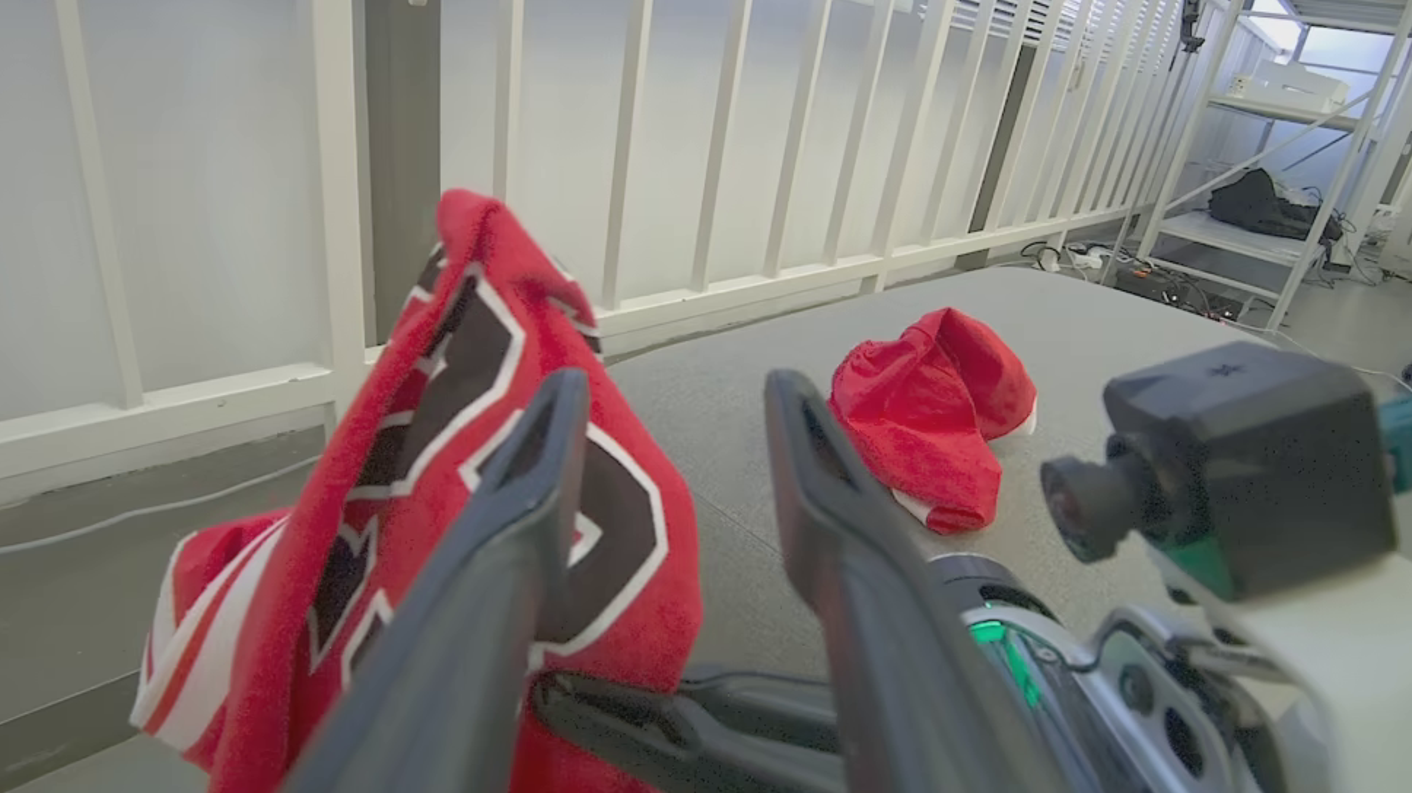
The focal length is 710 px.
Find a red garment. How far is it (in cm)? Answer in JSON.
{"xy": [932, 388], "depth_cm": 52.8}
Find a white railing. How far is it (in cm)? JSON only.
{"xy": [1100, 104], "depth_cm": 236.5}
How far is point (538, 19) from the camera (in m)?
1.024
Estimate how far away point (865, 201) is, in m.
1.591
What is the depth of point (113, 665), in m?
0.614
